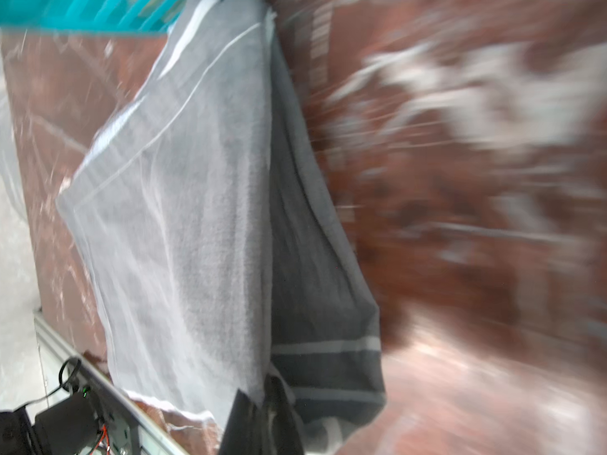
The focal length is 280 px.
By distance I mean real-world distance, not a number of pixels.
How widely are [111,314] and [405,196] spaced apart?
11.71 inches

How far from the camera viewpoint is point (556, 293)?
0.11m

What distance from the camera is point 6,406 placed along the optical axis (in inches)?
18.87

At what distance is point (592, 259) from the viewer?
0.347 ft

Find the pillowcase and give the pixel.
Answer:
(187, 218)

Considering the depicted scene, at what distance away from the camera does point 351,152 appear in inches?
5.40

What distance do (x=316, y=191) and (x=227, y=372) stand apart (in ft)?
0.28

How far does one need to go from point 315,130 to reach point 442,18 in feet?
0.20

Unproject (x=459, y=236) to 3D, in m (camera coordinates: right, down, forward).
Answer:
(0.060, 0.003, 0.122)

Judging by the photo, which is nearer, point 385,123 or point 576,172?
point 576,172

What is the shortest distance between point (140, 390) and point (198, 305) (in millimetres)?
226

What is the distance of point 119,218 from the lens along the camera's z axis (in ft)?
0.75

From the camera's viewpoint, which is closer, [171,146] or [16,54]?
[171,146]

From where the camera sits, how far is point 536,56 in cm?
10.4

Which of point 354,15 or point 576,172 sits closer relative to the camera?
point 576,172

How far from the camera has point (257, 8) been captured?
0.13 metres

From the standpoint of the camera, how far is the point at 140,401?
0.947 feet

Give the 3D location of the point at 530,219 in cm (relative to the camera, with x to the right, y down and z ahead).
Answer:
(7.7, -0.3, 11.1)
